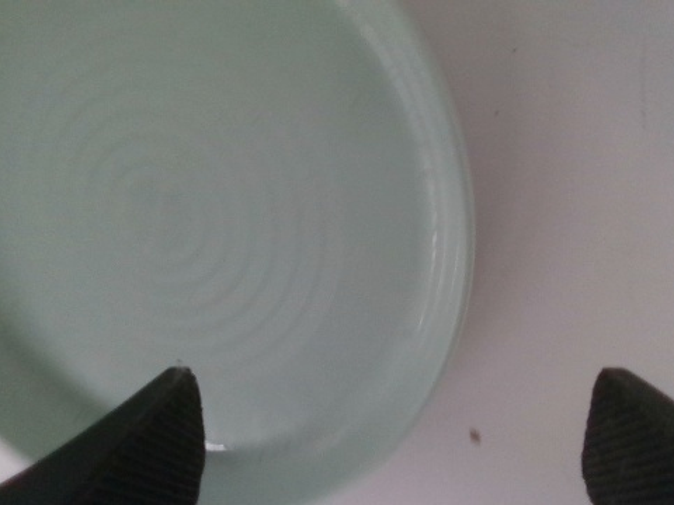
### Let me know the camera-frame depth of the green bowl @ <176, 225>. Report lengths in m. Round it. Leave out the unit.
0.21

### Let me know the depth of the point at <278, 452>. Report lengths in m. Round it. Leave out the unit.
0.21

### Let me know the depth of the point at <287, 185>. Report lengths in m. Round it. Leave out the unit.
0.19

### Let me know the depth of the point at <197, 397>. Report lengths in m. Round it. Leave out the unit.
0.12

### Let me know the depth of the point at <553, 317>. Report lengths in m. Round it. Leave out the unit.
0.18

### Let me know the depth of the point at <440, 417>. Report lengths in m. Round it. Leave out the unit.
0.20

